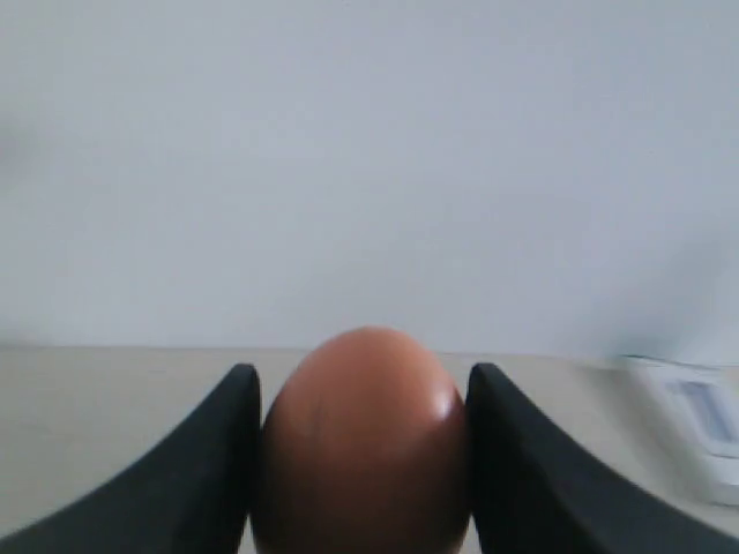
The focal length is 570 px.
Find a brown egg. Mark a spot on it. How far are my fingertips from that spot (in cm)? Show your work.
Where the fingertips would meet: at (365, 404), depth ≈ 12.0 cm
Brown egg: at (363, 476), depth ≈ 9.2 cm
Forward = object depth - fingertip depth = 9.2 - 12.0 = -2.8 cm
Right of the fingertips ≈ 0.0 cm
Down from the fingertips ≈ 0.4 cm
Distance = √(forward² + right² + down²) = √((-2.8)² + 0.0² + 0.4²) = 2.8 cm
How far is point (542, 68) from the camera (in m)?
0.464
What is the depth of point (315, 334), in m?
0.546
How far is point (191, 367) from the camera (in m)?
0.498
